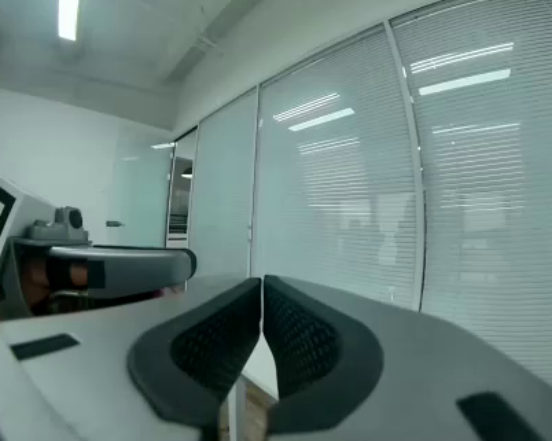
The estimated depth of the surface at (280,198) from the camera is 143.0 cm.
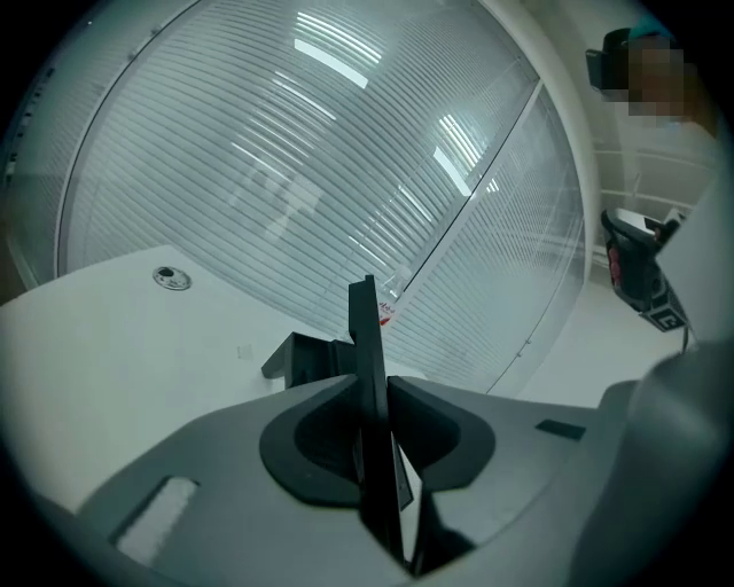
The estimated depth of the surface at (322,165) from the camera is 31.1 cm.
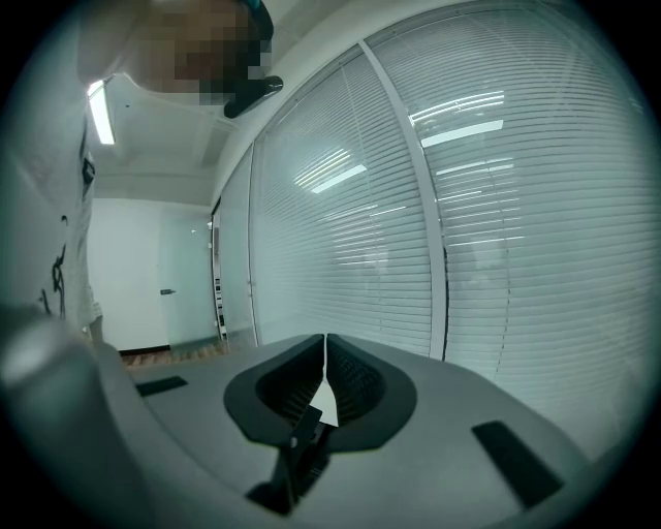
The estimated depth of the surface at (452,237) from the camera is 32.1 cm.
